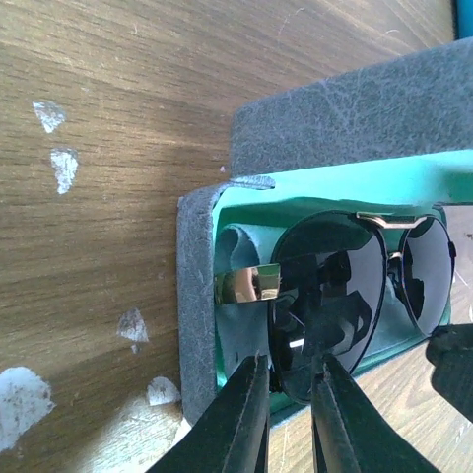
the case at (472,120) fingertip range	7.0cm
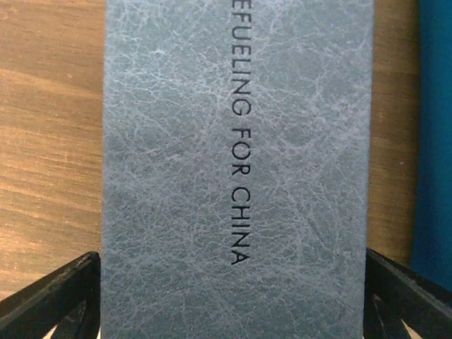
the leather cover at (237,99) fingertip range	5.9cm
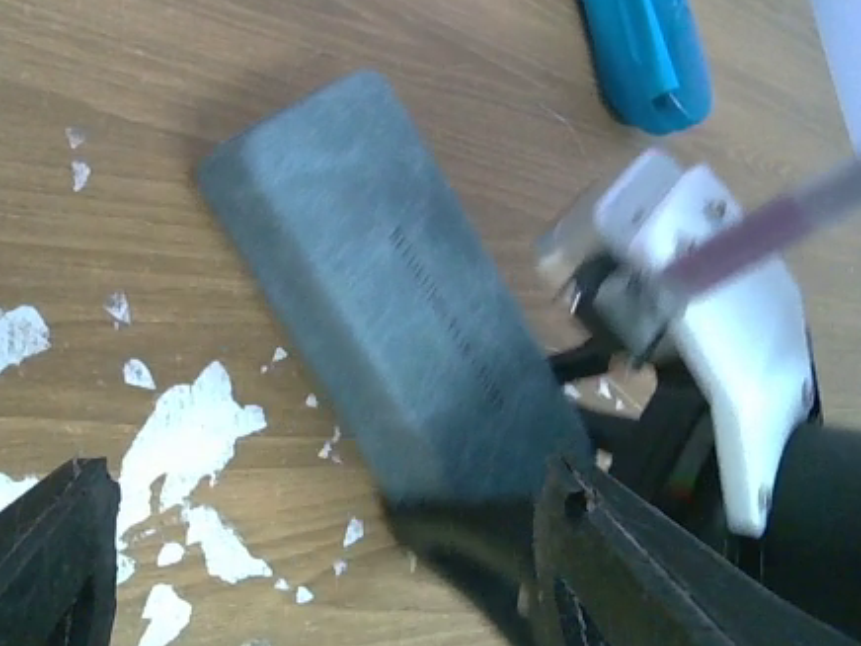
the blue case at (646,46) fingertip range	35.6cm
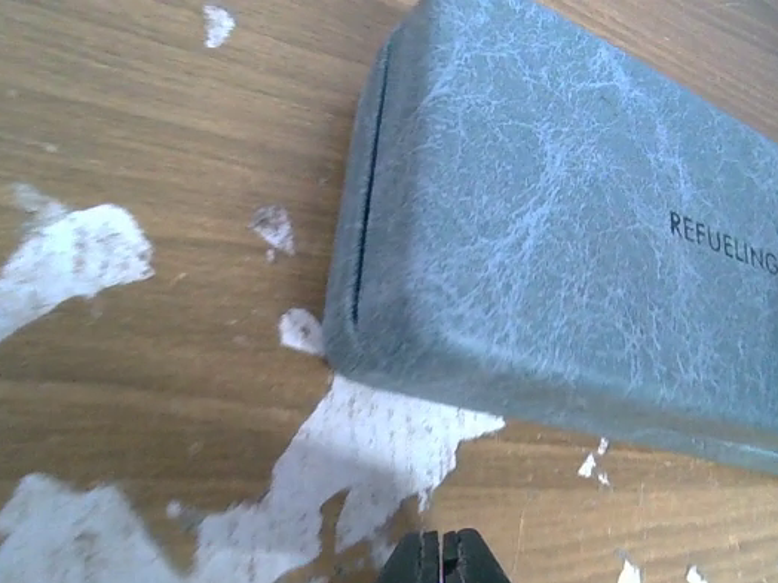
the leather cover at (575,248) fingertip range	5.5cm
